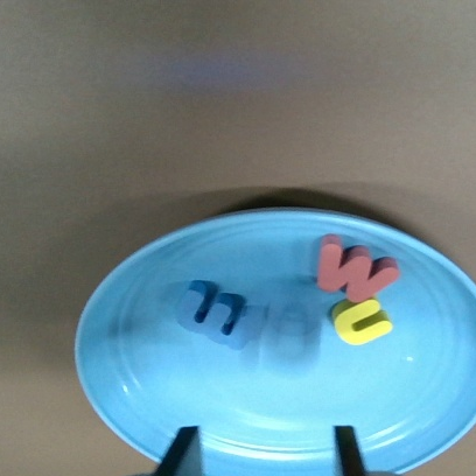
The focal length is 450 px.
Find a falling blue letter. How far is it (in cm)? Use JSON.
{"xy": [282, 338], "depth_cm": 22.4}
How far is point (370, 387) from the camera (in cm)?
24.5
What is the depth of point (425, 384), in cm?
23.7
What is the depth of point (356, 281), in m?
0.189
